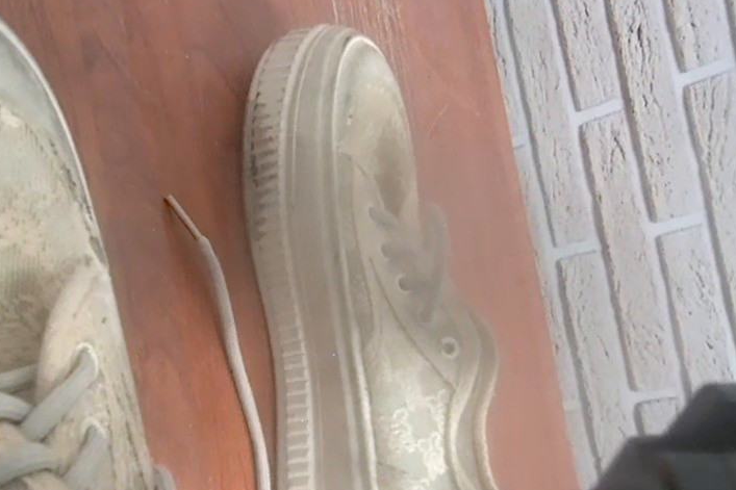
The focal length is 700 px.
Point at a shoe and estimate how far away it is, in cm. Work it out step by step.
Location: (386, 359)
Edges: (271, 332), (472, 311)
Span in the image = sqrt((472 - 271)^2 + (332 - 311)^2) = 202 px
True span ≈ 8.2 cm
Distance from the camera = focal length * true span / span in the image = 700 * 8.2 / 202 = 28.4 cm
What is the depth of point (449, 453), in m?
0.264
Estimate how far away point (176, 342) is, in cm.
24.8
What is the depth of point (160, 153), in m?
0.258
